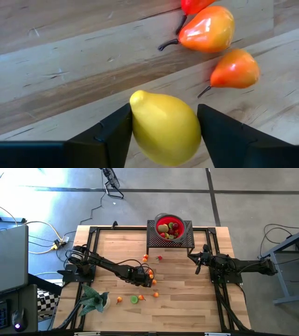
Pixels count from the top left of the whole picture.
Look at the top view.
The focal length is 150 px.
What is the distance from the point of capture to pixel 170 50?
4.60 inches

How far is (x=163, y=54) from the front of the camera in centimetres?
11.6

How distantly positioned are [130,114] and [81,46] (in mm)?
53

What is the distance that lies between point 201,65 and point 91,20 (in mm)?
90

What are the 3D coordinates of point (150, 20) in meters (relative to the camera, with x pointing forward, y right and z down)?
(0.107, 0.000, -0.046)

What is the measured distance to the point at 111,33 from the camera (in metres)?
0.100

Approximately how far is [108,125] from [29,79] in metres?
0.062

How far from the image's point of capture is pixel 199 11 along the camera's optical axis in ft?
0.341

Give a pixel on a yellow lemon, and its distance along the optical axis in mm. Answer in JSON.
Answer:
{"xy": [164, 127], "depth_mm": 83}

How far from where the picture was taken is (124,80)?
110 mm

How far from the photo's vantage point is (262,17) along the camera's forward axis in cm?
14.1

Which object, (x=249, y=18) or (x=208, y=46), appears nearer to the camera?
(x=208, y=46)

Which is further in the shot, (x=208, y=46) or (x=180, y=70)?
(x=180, y=70)

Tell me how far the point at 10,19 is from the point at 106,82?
62 millimetres

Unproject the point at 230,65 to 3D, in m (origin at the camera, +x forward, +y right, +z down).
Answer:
(0.111, 0.059, -0.014)

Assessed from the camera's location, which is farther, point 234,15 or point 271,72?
point 271,72

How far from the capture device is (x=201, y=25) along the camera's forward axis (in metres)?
0.098

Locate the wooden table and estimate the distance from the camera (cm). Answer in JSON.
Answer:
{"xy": [70, 60], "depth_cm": 9.6}

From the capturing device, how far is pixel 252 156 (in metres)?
0.054
